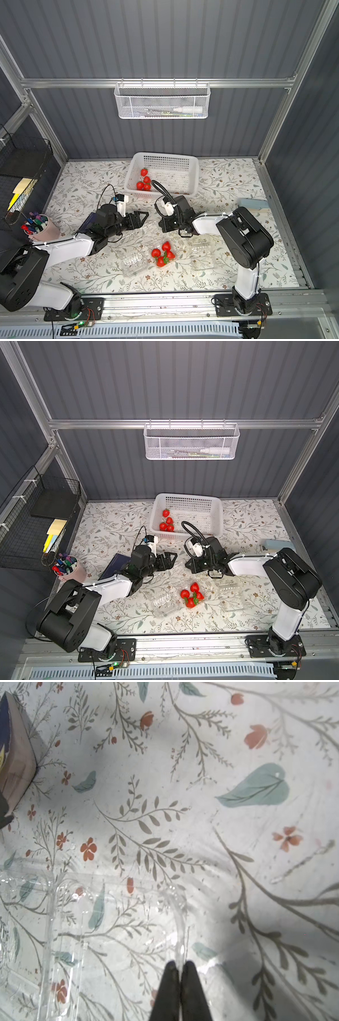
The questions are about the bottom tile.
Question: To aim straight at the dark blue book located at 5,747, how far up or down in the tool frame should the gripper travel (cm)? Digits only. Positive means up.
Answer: 6.6

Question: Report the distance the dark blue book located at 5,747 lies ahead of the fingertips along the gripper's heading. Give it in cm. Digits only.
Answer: 17.0

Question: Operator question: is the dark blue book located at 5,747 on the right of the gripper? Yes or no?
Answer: no

